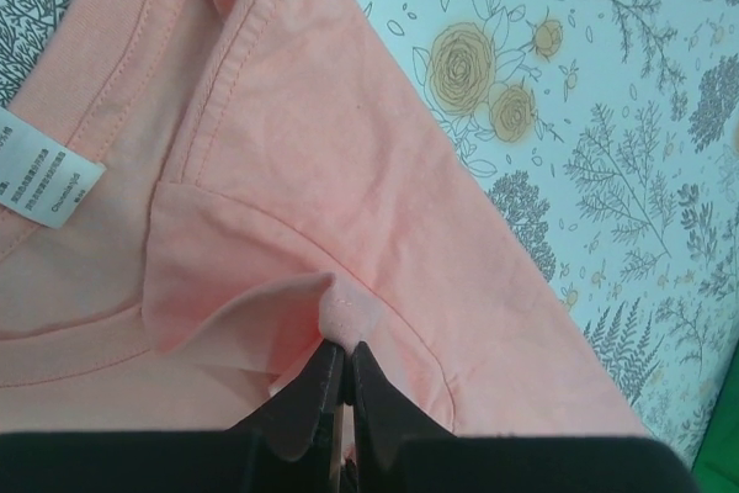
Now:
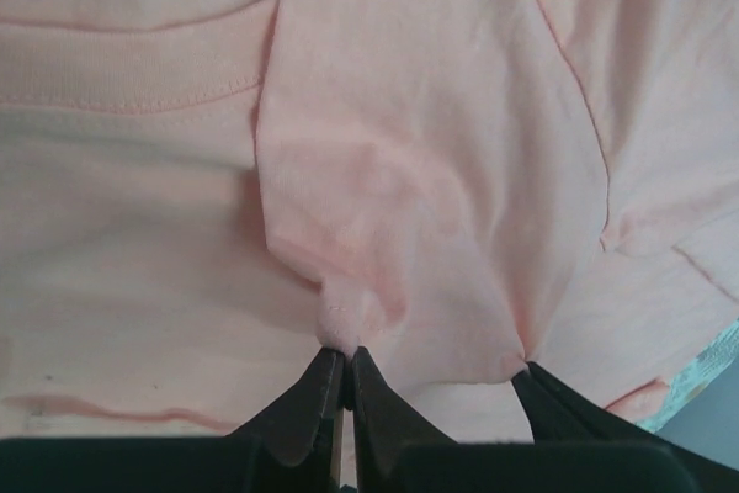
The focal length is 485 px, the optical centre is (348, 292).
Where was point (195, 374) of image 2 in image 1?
out of view
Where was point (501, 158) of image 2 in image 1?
hidden
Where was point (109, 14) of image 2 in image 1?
[11, 331]
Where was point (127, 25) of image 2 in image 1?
[23, 337]
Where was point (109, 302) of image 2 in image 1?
out of view
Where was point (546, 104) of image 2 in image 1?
hidden
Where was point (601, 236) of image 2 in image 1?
hidden
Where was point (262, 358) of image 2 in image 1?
out of view
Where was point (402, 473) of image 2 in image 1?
on the gripper
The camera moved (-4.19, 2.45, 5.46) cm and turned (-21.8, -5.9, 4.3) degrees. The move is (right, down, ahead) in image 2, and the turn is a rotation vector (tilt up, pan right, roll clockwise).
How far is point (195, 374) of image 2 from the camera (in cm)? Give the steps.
Same point in image 1: out of view, so can't triangulate
Depth by eye ≈ 20.3 cm
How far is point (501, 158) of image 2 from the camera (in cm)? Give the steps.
Same point in image 1: hidden, so can't triangulate
Depth by eye ≈ 19.6 cm
